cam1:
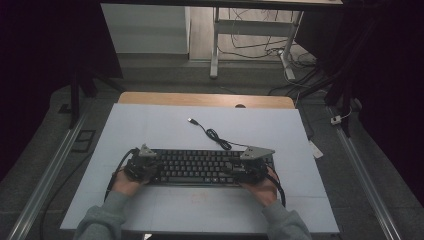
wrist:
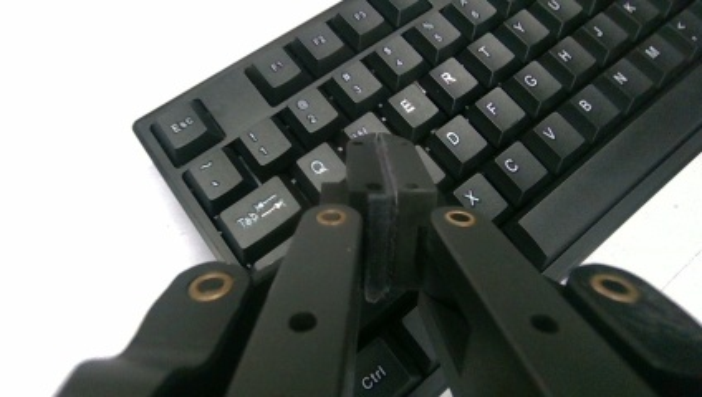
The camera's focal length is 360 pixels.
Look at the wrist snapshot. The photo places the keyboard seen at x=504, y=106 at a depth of 12.3 centimeters.
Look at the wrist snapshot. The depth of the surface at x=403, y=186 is 8.1 centimeters.
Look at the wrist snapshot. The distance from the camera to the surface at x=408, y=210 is 8.0 centimeters.
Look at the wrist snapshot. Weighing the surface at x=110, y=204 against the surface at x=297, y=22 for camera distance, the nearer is the surface at x=110, y=204.
